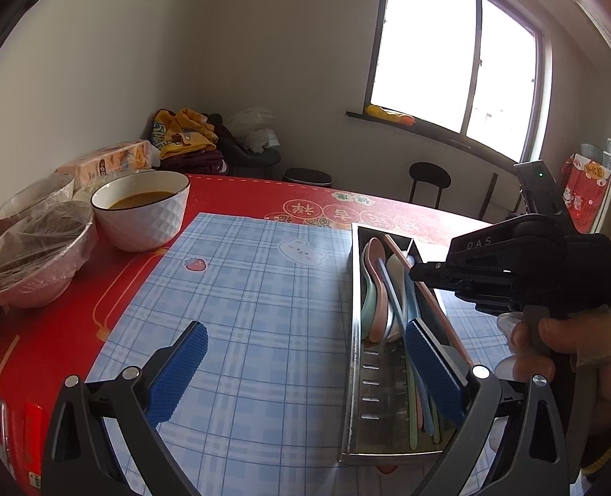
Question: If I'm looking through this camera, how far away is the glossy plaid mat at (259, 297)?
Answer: Roughly 10 in.

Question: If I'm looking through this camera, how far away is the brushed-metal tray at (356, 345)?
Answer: Roughly 6 in.

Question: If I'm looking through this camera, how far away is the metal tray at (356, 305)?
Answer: Roughly 8 in.

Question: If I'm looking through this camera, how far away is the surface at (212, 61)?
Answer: Roughly 36 in.

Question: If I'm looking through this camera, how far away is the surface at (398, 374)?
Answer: Roughly 7 in.

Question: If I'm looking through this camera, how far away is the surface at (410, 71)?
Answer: Roughly 41 in.

